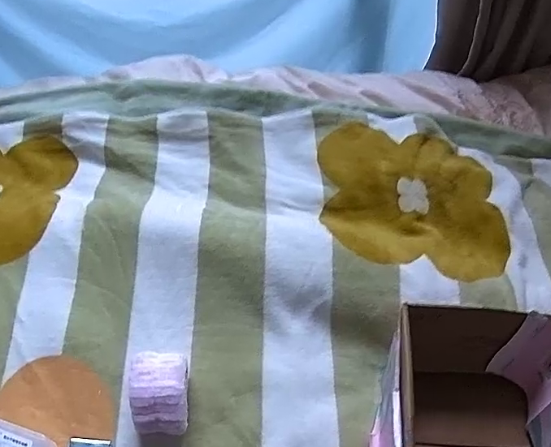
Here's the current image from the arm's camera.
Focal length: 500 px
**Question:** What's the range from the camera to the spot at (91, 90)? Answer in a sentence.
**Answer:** I'd estimate 738 millimeters.

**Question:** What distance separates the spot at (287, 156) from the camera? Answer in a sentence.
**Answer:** I'd estimate 665 millimeters.

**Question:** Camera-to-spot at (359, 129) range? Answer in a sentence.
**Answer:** The depth is 677 millimeters.

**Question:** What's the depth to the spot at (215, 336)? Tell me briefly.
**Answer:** About 484 millimeters from the camera.

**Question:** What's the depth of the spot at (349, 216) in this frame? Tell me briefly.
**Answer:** Looks like 594 millimeters.

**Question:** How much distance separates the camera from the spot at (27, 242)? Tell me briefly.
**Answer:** 538 millimeters, roughly.

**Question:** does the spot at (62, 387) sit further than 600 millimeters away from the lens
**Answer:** No.

